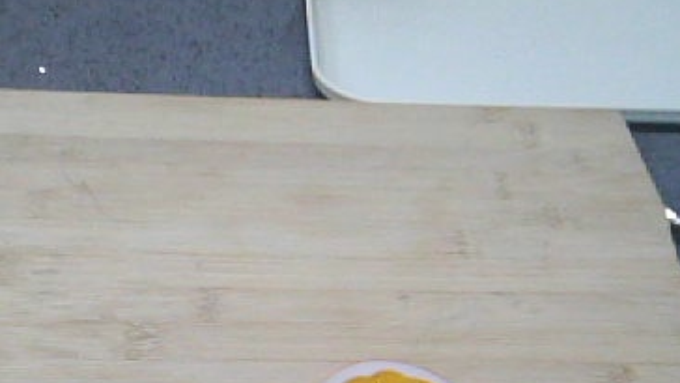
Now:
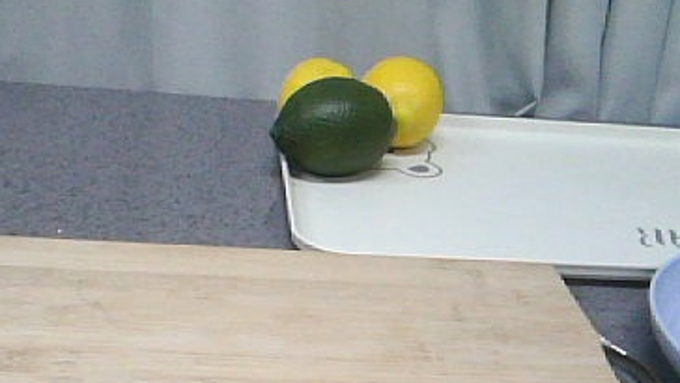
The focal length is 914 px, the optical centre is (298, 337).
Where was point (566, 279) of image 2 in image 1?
[635, 127]
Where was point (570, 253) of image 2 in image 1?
[643, 88]
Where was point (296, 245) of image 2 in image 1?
[317, 89]
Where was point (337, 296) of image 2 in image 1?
[362, 166]
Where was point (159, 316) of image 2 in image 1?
[155, 201]
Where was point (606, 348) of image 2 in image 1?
[674, 229]
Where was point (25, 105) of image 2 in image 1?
out of view
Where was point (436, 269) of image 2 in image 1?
[479, 123]
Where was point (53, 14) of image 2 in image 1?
out of view
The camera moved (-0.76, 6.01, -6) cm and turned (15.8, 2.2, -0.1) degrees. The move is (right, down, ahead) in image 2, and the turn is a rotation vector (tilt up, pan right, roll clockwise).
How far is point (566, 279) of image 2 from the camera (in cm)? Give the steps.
In image 1: (635, 127)
Lens distortion: small
Corrected for the turn = (635, 127) rotated by (-15.8, -2.2, 0.1) degrees = (588, 384)
Shift in y = 384 − 279 = 105 px
Pixels from centre = 384 − 337 = 47 px
Depth = (focal length × move down − pixels from centre × move ahead) ÷ shift = (914 × 6.01 − 47 × (-6)) ÷ 105 = (5493.14 − (-282)) ÷ 105 = 5775.14 ÷ 105 = 55.0 cm
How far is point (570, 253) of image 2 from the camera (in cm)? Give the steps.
In image 1: (643, 88)
Lens distortion: small
Corrected for the turn = (643, 88) rotated by (-15.8, -2.2, 0.1) degrees = (592, 348)
Shift in y = 348 − 253 = 95 px
Pixels from centre = 348 − 337 = 11 px
Depth = (focal length × move down − pixels from centre × move ahead) ÷ shift = (914 × 6.01 − 11 × (-6)) ÷ 95 = (5493.14 − (-66)) ÷ 95 = 5559.14 ÷ 95 = 58.5 cm
